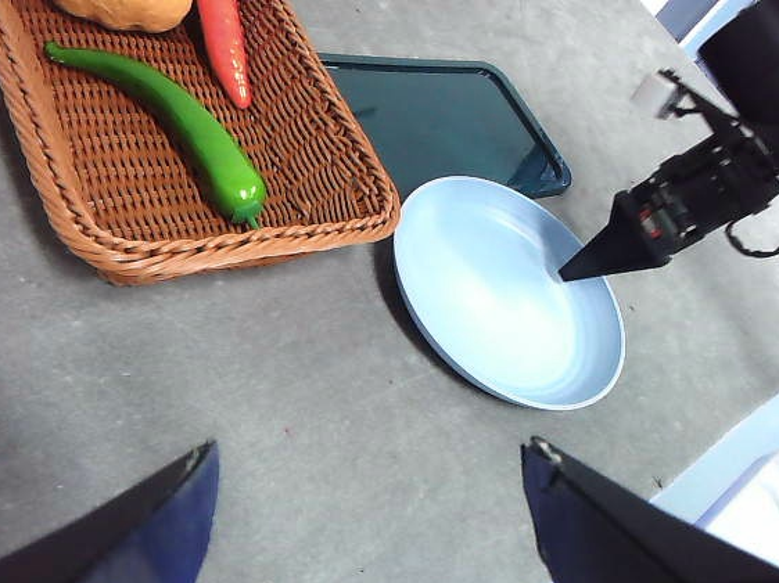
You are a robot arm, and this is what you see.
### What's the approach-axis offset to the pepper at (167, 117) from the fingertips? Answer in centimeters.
about 28.5 centimeters

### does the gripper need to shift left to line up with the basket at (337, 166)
yes

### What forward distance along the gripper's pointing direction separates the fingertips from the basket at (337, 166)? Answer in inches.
about 11.8 inches

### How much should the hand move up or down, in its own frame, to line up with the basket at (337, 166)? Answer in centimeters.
up 3.1 centimeters

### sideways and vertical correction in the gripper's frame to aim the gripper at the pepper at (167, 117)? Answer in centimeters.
left 12.4 centimeters, then up 6.1 centimeters

